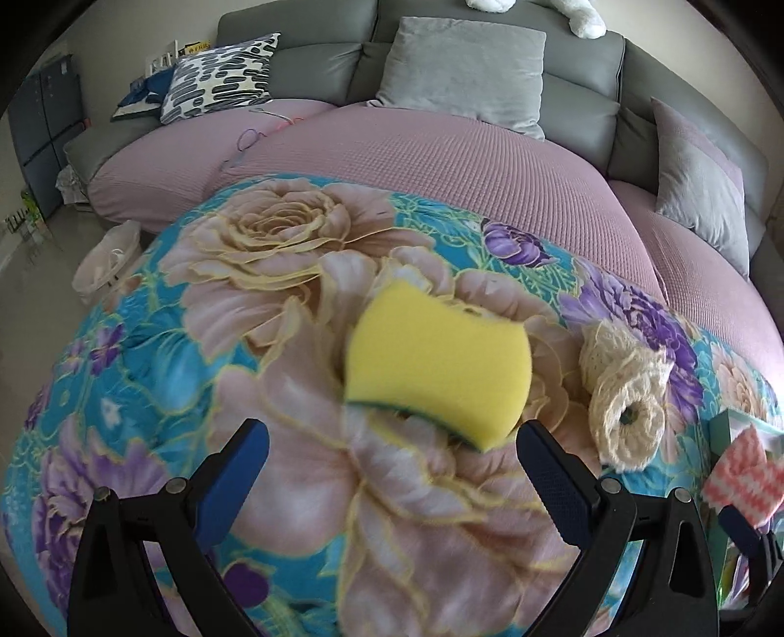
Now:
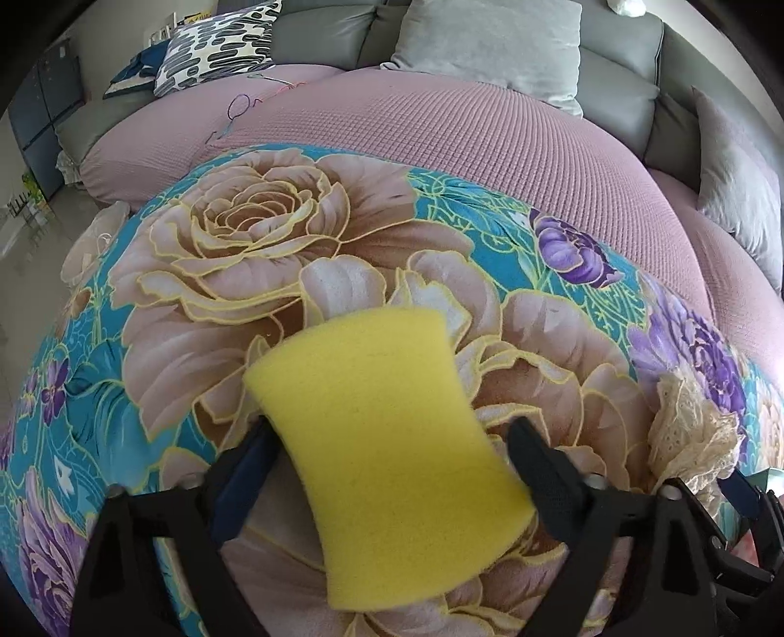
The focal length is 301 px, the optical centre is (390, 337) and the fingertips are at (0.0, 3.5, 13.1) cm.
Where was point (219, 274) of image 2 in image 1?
[259, 261]
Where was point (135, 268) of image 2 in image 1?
[185, 259]
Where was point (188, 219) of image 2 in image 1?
[227, 226]
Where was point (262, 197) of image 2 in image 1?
[285, 213]
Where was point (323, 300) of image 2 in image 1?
[335, 276]
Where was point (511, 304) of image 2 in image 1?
[461, 277]
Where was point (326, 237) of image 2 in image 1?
[334, 239]
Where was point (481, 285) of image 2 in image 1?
[440, 266]
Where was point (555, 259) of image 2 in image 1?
[497, 250]
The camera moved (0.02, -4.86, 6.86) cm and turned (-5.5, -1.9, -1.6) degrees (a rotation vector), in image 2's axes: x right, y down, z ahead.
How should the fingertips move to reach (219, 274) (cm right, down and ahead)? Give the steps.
In image 1: (259, 261)
Lens distortion: too large to triangulate
Depth by eye ≈ 14.4 cm
Right of the camera ≈ -9.4 cm
Down from the camera ≈ -3.5 cm
From the fingertips = (right, down, depth) − fingertips = (-9.4, -3.5, 14.4) − (0.0, 3.5, 13.1) = (-9.4, -7.0, 1.3) cm
Between the fingers? no
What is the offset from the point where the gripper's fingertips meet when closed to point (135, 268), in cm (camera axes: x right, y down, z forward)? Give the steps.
In image 1: (185, 259)
Lens distortion: too large to triangulate
Depth by eye ≈ 14.4 cm
Right of the camera ≈ -17.1 cm
Down from the camera ≈ -4.6 cm
From the fingertips = (right, down, depth) − fingertips = (-17.1, -4.6, 14.4) − (0.0, 3.5, 13.1) = (-17.1, -8.1, 1.3) cm
Between the fingers? no
